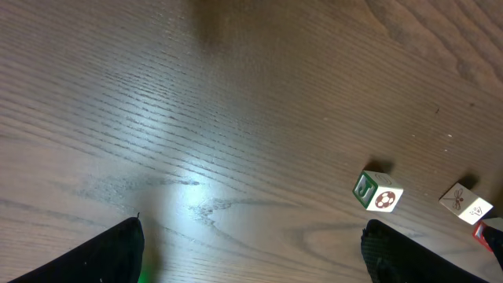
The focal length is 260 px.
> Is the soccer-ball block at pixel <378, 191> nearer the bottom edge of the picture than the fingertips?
No.
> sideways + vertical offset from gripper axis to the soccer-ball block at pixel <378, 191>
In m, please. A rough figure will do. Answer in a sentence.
The in-plane displacement from the gripper axis to the soccer-ball block at pixel <378, 191> amounts to 0.12 m right and 0.08 m down.
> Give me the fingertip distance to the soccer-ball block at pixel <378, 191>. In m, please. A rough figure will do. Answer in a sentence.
The separation between the fingertips and the soccer-ball block at pixel <378, 191> measures 0.19 m.
